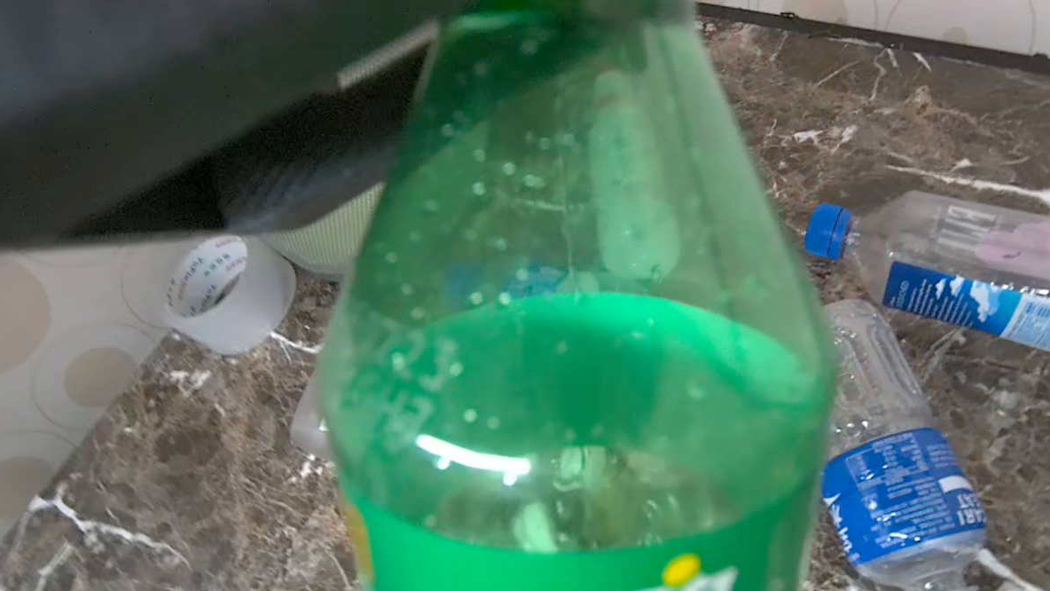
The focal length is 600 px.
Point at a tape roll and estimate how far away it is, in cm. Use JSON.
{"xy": [235, 305], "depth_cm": 47.6}
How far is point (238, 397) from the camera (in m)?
0.49
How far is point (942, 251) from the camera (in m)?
0.32
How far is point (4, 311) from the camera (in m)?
0.49
